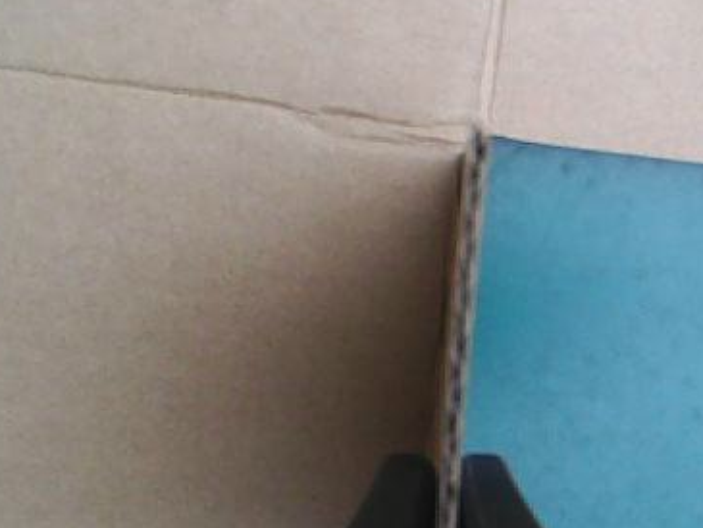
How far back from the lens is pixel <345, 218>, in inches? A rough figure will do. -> around 7in
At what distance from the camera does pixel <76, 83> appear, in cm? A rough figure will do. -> around 17cm
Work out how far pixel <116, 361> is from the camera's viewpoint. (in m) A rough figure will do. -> around 0.18m
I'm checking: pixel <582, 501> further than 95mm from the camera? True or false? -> true
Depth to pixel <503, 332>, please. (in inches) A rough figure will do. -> around 7in
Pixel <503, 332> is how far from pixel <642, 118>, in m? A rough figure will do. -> around 0.05m
